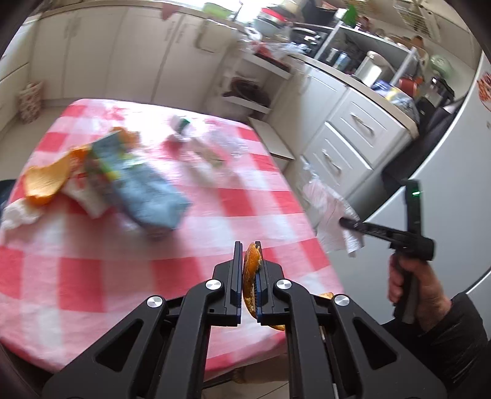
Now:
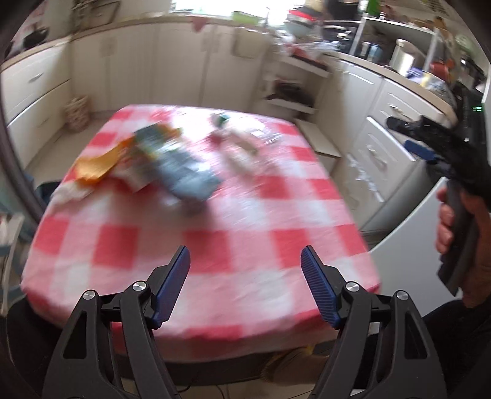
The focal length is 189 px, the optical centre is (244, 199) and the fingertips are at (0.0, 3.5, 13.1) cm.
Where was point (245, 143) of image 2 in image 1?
[209, 153]
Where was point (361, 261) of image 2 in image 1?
[326, 274]
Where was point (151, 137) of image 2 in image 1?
[109, 149]
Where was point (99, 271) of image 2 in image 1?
[70, 316]
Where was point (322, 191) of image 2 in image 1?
[285, 204]
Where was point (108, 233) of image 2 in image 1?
[69, 268]
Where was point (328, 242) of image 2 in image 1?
[295, 259]
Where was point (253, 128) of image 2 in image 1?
[216, 135]
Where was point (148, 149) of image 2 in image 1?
[107, 166]
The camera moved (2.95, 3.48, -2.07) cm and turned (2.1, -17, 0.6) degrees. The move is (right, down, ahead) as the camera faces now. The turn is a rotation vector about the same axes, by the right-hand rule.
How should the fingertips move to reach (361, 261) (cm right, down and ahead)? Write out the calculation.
Same point in image 1: (326, 274)
Lens distortion: too large to triangulate
Depth ~ 23.1 cm
Right of the camera ~ 17.5 cm
Down from the camera ~ 9.2 cm
Offset = (right, down, depth) - fingertips = (17.5, 9.2, 23.1) - (0.0, 3.5, 13.1) = (17.5, 5.7, 10.0) cm
Between the fingers? no
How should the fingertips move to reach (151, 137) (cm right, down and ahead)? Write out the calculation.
Same point in image 1: (109, 149)
Lens distortion: too large to triangulate
Depth ~ 20.4 cm
Right of the camera ~ -11.5 cm
Down from the camera ~ -7.7 cm
Offset = (right, down, depth) - fingertips = (-11.5, -7.7, 20.4) - (0.0, 3.5, 13.1) = (-11.5, -11.2, 7.3) cm
Between the fingers? no
